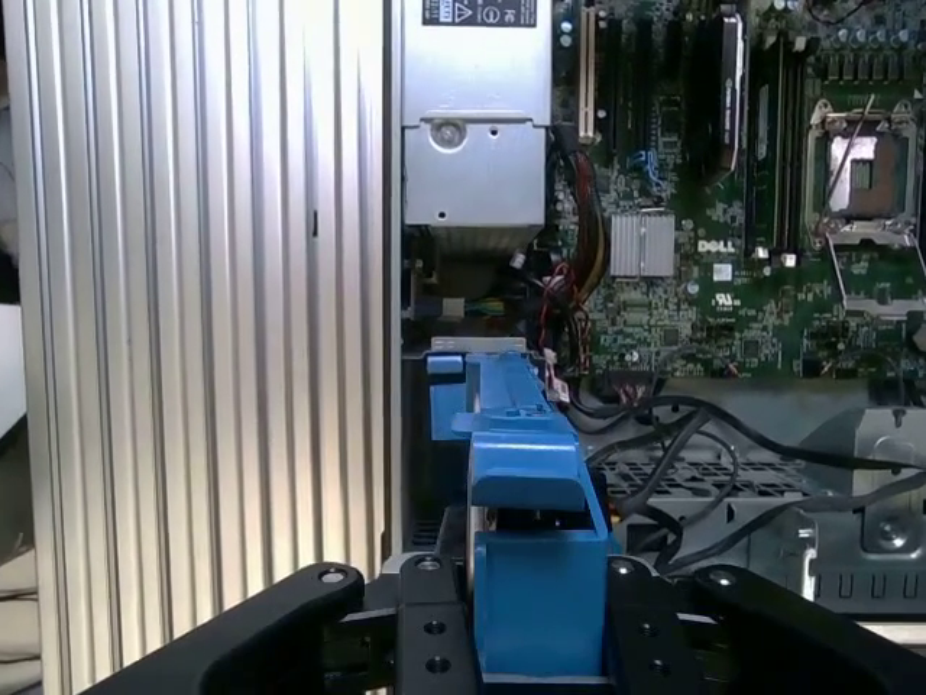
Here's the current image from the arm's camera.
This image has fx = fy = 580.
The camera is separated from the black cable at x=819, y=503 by 11.4 inches.
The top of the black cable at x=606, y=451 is 1.5 inches above the tabletop.
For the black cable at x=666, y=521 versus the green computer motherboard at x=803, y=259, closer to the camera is the black cable.
